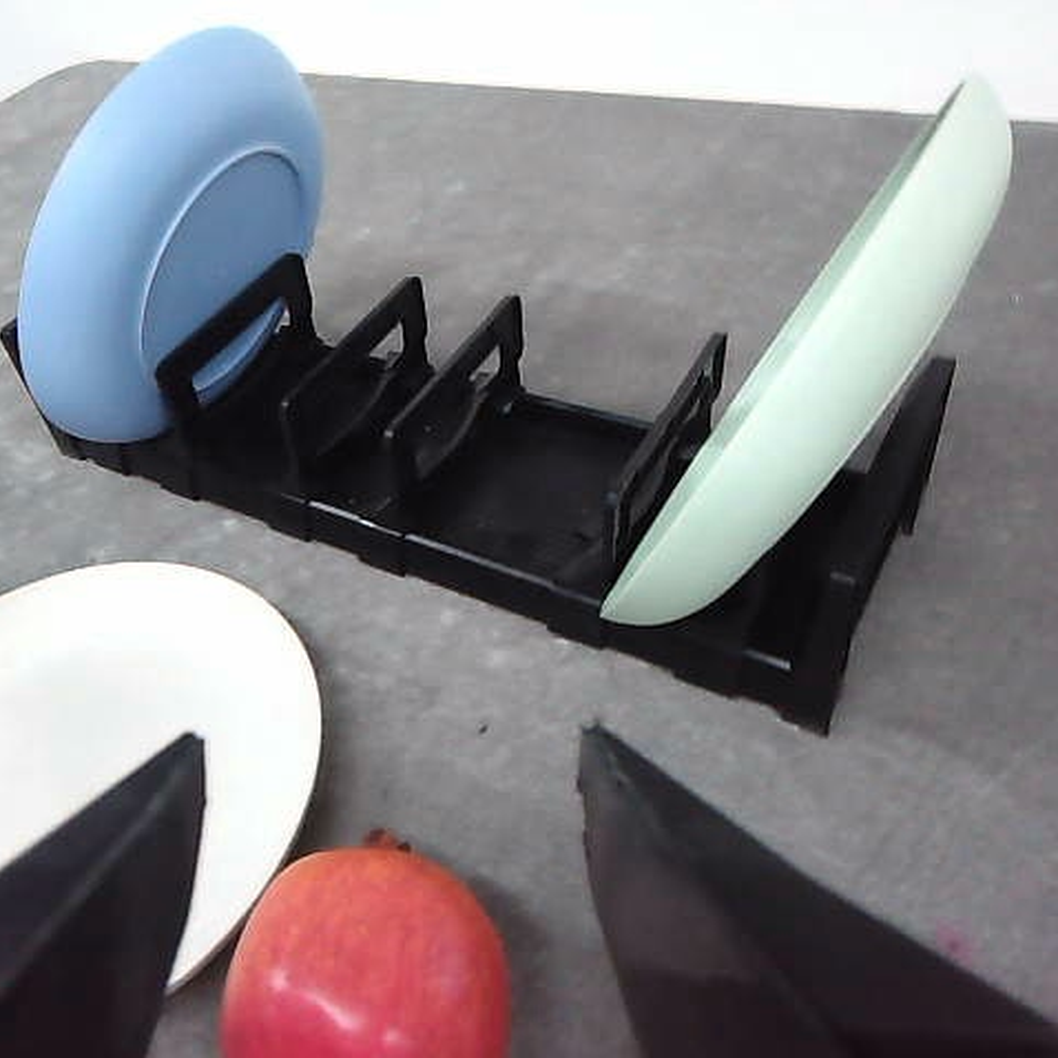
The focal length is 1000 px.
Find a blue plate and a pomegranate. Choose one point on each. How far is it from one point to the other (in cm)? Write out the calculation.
Blue plate: pixel (184, 184), depth ≈ 39.2 cm
Pomegranate: pixel (366, 957), depth ≈ 24.6 cm
Gap in the image plane ≈ 25.0 cm
Depth gap = 39.2 - 24.6 = 14.6 cm
Total distance = sqrt(gap in the image plane^2 + depth gap^2) = sqrt(25.0^2 + 14.6^2) = 29.0 cm
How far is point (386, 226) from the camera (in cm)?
64.8
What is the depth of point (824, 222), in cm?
56.2
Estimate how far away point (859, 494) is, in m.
0.319
